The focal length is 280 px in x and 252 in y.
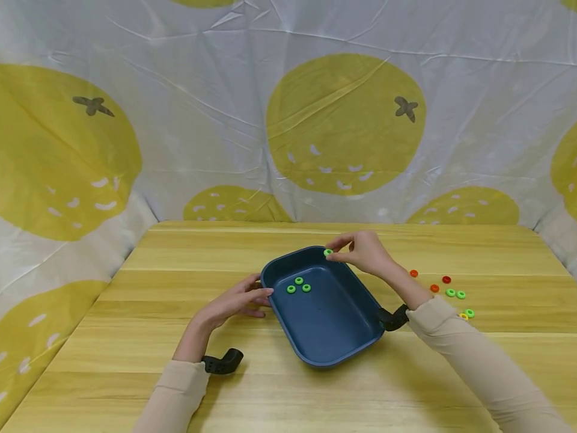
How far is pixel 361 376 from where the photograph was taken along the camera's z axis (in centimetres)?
45.8

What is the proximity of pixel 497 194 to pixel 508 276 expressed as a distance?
0.22 metres

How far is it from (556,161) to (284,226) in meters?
0.65

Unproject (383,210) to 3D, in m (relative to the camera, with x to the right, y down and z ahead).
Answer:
(0.242, -0.018, 0.701)

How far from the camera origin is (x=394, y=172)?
2.042 feet

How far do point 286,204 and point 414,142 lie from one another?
34.1cm

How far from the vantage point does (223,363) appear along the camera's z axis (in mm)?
445

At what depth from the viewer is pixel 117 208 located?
2.246 feet

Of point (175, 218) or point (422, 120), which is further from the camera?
point (175, 218)

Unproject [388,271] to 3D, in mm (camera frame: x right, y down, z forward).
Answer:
(146, 89, 399)

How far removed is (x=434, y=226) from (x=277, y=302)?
456 mm

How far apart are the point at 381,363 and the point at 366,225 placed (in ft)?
1.24

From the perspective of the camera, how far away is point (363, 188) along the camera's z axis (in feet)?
2.17

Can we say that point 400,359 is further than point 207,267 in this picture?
No

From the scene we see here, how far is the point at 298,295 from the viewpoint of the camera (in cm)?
58.5

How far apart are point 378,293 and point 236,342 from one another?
10.86 inches

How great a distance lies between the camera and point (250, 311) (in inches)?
22.03

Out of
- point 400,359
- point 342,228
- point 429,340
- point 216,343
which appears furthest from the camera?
point 342,228

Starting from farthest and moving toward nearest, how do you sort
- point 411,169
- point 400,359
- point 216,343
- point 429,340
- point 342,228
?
point 342,228 > point 411,169 > point 216,343 > point 400,359 > point 429,340

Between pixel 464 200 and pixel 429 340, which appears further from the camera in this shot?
pixel 464 200

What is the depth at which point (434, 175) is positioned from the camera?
619mm

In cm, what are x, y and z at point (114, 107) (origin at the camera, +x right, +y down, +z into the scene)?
(-33.9, -23.8, 61.5)

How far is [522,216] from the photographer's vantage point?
65.3 centimetres
